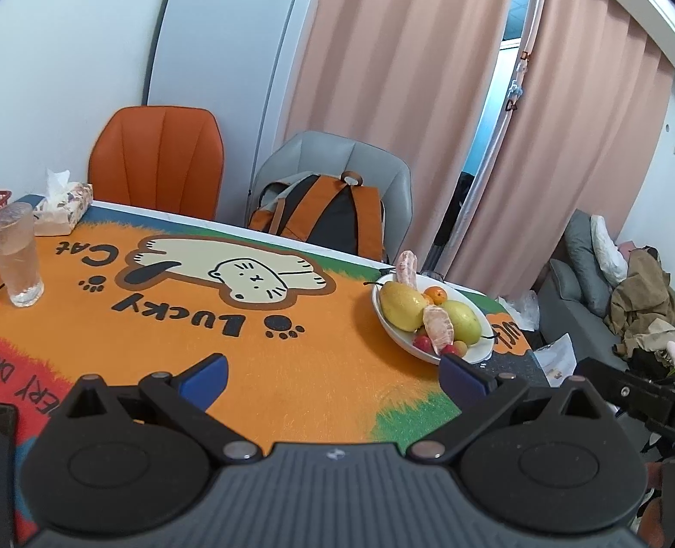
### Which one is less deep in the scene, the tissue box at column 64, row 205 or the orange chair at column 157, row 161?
tissue box

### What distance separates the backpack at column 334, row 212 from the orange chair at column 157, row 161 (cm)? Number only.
66.3

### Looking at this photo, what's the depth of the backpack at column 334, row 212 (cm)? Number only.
84.4

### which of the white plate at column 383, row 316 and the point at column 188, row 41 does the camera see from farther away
point at column 188, row 41

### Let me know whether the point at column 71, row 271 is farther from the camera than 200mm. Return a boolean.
True

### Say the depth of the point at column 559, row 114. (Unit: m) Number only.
1.334

